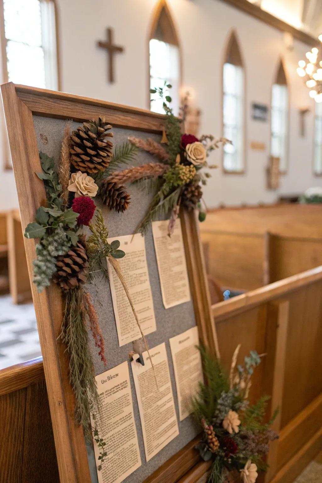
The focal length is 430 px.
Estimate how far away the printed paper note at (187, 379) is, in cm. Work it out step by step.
Endpoints: (180, 333), (190, 412)
True size ≈ 24.5 cm
Apparent size = √((190 − 180)² + (412 − 333)²) = 80 px
Depth = focal length × true size / apparent size = 430 × 24.5 / 80 = 131.7 cm
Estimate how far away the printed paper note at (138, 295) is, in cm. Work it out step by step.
Endpoints: (123, 236), (137, 340)
True size ≈ 28.5 cm
Apparent size = √((137 − 123)² + (340 − 236)²) = 105 px
Depth = focal length × true size / apparent size = 430 × 28.5 / 105 = 116.7 cm
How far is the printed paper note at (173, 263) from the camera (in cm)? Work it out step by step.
Endpoints: (164, 220), (177, 305)
True size ≈ 26.5 cm
Apparent size = √((177 − 164)² + (305 − 220)²) = 86 px
Depth = focal length × true size / apparent size = 430 × 26.5 / 86 = 132.5 cm
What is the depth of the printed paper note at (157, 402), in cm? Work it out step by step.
Endpoints: (144, 351), (160, 450)
True size ≈ 28.0 cm
Apparent size = √((160 − 144)² + (450 − 351)²) = 100 px
Depth = focal length × true size / apparent size = 430 × 28.0 / 100 = 120.4 cm
